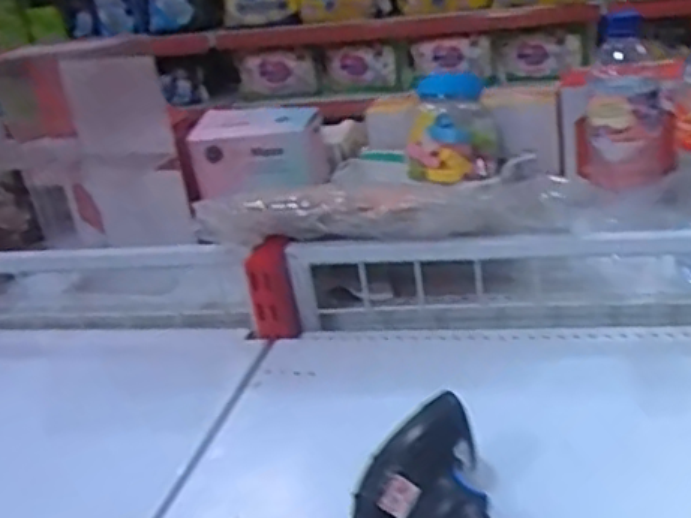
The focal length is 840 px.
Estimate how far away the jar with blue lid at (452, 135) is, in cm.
88.6
